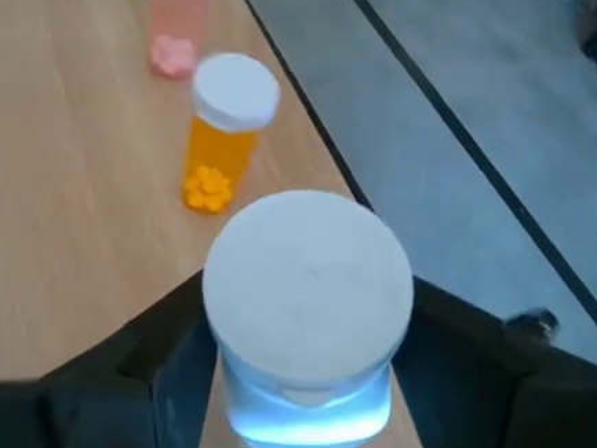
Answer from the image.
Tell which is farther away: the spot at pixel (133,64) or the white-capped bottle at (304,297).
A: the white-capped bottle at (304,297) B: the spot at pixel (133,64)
B: the spot at pixel (133,64)
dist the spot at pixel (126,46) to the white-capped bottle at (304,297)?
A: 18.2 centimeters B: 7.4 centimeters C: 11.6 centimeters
A: 18.2 centimeters
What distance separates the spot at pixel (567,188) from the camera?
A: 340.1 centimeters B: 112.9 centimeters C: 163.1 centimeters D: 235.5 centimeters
C: 163.1 centimeters
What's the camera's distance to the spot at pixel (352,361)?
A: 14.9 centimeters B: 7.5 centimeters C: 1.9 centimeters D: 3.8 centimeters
B: 7.5 centimeters
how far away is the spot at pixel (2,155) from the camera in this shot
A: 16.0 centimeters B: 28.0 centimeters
A: 16.0 centimeters
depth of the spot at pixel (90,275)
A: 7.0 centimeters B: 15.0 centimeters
B: 15.0 centimeters
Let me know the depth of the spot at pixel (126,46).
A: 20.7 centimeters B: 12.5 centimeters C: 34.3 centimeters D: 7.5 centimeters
A: 20.7 centimeters
